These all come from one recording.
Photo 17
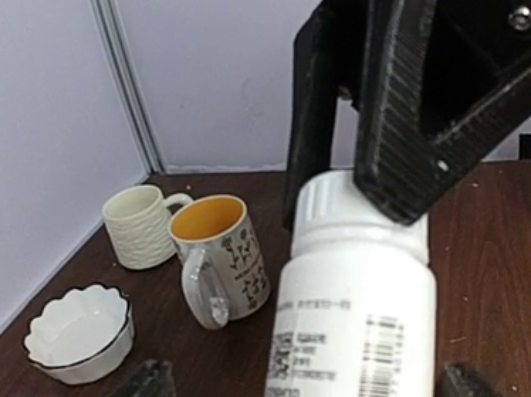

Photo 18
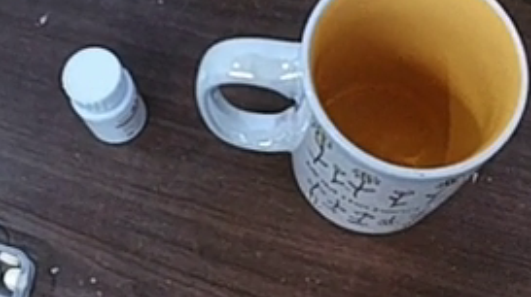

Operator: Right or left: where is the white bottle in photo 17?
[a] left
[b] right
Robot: [b]
